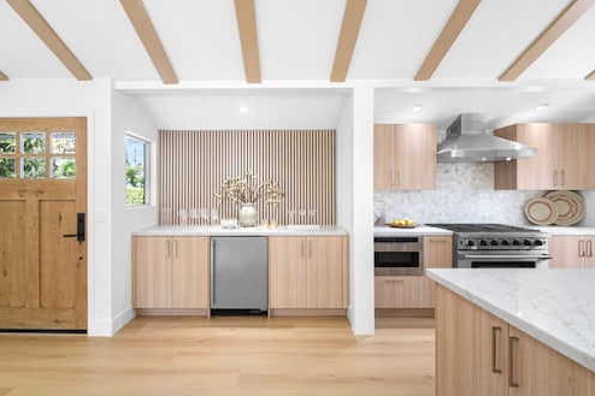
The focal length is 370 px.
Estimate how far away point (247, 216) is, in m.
4.24
